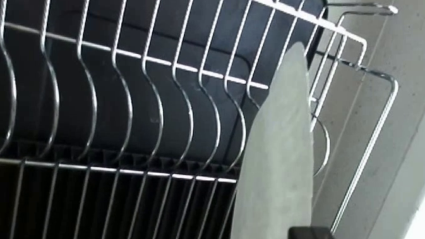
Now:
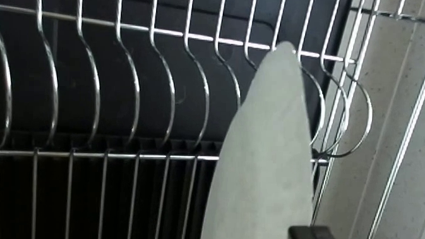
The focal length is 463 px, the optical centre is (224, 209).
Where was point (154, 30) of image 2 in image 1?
[146, 58]
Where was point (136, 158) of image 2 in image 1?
[116, 172]
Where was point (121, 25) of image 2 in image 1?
[117, 51]
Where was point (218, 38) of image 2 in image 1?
[202, 69]
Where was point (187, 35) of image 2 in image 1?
[175, 65]
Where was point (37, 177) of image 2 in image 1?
[21, 184]
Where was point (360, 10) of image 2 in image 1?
[325, 55]
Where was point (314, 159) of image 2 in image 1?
hidden
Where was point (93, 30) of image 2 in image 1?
[91, 54]
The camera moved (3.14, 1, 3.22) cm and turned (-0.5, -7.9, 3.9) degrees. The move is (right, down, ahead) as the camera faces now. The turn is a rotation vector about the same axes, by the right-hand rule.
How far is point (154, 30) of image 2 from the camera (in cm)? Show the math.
Same point in image 1: (146, 58)
Lens distortion: small
Corrected for the turn = (146, 58) rotated by (0.5, 7.9, -3.9) degrees = (200, 59)
Shift in x = 200 − 154 = 46 px
Pixels from centre = 200 − 224 = -24 px
Depth = (focal length × move right − pixels from centre × move ahead) ÷ shift = (463 × 3.14 − (-24) × 3.22) ÷ 46 = (1453.82 − (-77.28)) ÷ 46 = 1531.1 ÷ 46 = 33.3 cm
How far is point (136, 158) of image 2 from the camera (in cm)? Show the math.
Same point in image 1: (116, 172)
Lens distortion: small
Corrected for the turn = (116, 172) rotated by (0.5, 7.9, -3.9) degrees = (179, 174)
Shift in x = 179 − 136 = 43 px
Pixels from centre = 179 − 224 = -45 px
Depth = (focal length × move right − pixels from centre × move ahead) ÷ shift = (463 × 3.14 − (-45) × 3.22) ÷ 43 = (1453.82 − (-144.9)) ÷ 43 = 1598.72 ÷ 43 = 37.2 cm
